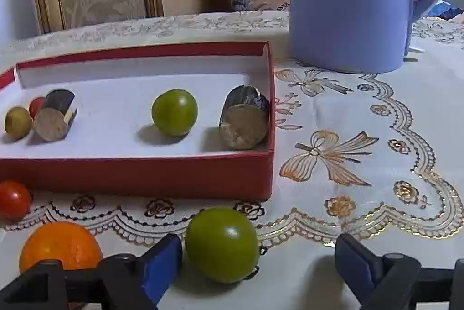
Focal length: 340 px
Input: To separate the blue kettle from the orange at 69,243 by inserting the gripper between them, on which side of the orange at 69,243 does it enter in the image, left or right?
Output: Right.
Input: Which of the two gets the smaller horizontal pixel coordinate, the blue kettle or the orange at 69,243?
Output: The orange.
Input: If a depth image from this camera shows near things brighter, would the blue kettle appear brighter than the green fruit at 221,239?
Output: No.
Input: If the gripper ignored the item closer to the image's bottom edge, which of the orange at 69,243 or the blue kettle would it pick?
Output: The blue kettle.
